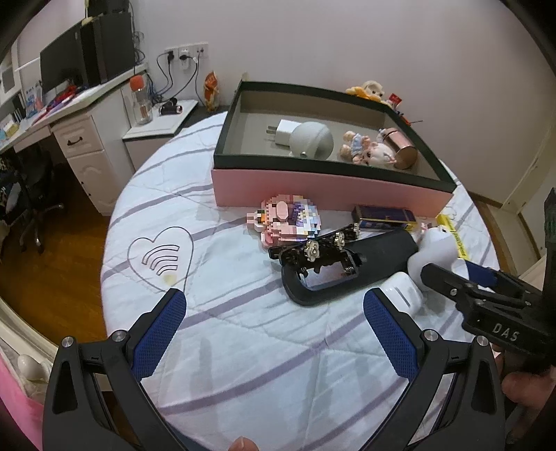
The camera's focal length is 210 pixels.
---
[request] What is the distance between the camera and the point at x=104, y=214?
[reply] Depth: 101.2 centimeters.
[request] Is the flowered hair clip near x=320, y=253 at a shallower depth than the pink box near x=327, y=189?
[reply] yes
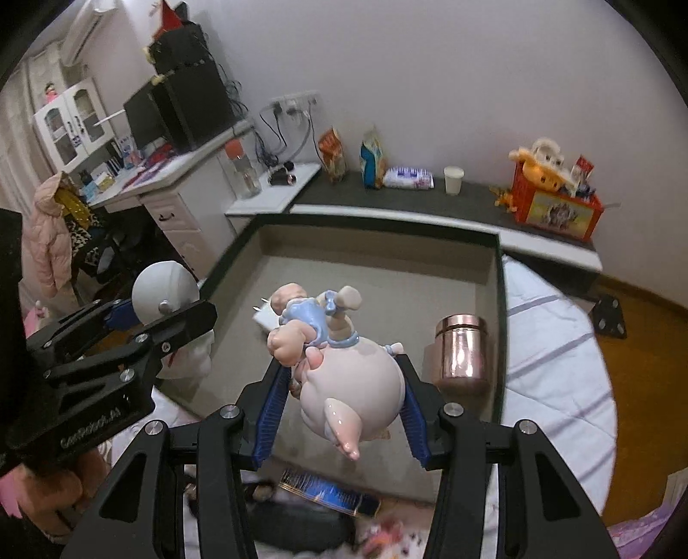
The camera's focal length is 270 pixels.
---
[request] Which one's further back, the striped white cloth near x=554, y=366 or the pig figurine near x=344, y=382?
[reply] The farther one is the striped white cloth.
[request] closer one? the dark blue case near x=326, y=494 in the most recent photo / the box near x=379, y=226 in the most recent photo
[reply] The dark blue case, it seems.
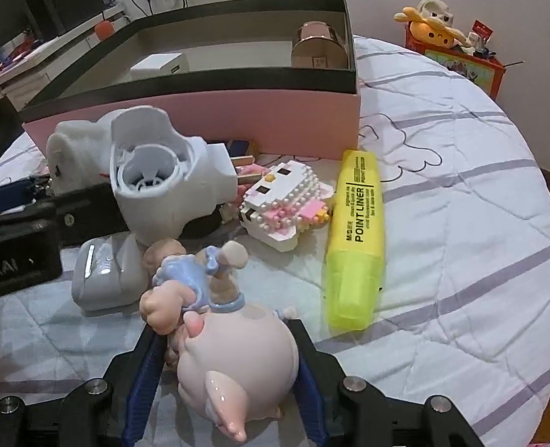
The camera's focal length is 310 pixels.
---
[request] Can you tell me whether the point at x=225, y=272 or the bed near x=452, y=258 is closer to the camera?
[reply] The point at x=225, y=272 is closer.
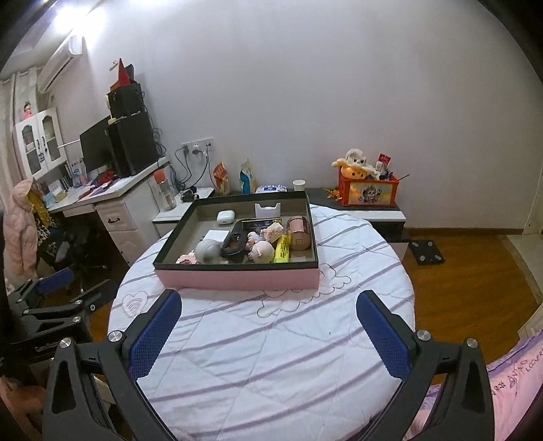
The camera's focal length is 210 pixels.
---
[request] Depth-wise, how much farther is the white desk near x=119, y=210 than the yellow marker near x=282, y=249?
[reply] The white desk near x=119, y=210 is 58.4 centimeters farther back.
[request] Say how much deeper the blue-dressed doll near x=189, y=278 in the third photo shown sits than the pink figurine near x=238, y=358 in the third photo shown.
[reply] My estimate is 2.4 centimeters.
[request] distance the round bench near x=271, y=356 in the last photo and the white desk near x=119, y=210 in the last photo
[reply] I'd say 114.6 centimeters.
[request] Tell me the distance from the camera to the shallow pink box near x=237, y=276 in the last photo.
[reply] Estimated at 32.4 centimeters.
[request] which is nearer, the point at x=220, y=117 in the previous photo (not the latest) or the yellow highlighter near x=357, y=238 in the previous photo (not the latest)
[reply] The yellow highlighter near x=357, y=238 in the previous photo (not the latest) is in front.
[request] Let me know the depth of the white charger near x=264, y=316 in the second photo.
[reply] Roughly 24.8 centimeters.
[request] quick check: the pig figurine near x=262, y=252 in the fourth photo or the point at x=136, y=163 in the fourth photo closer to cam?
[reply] The nearer one is the pig figurine near x=262, y=252 in the fourth photo.
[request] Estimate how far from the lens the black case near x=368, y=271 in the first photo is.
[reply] 16.7 centimeters or so.
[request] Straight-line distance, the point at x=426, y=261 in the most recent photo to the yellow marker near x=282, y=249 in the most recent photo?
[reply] Just about 134.5 centimeters.
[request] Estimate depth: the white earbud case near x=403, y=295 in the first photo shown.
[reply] The depth is 14.9 centimeters.
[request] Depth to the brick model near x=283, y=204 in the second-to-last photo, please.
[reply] It's roughly 13.6 centimeters from the lens.
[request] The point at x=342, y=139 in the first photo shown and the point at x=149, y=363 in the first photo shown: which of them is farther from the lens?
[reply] My answer is the point at x=342, y=139 in the first photo shown.
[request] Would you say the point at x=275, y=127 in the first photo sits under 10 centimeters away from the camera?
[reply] no
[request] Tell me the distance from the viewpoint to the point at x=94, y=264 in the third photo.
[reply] The depth is 13.2 centimeters.
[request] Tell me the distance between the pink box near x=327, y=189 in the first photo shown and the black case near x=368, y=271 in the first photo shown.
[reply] The distance is about 8.4 centimeters.
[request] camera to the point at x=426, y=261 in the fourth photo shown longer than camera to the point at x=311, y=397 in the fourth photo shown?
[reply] yes
